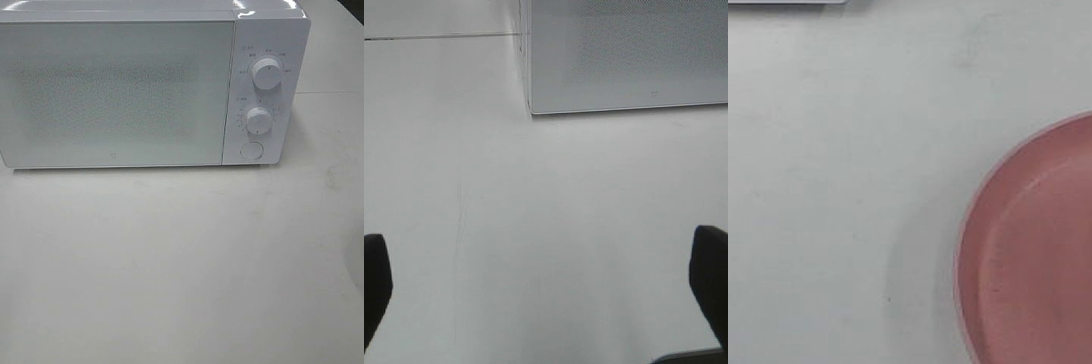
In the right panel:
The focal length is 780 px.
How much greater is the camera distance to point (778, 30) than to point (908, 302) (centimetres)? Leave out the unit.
13.7

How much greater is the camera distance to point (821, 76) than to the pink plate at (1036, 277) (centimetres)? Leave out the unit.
10.7

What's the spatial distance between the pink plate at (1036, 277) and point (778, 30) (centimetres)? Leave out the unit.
25.8

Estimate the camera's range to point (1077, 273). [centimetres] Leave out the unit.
39.8

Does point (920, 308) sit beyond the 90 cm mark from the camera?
no

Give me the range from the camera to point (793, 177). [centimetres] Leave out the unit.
45.5

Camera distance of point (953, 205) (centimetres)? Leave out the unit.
43.3

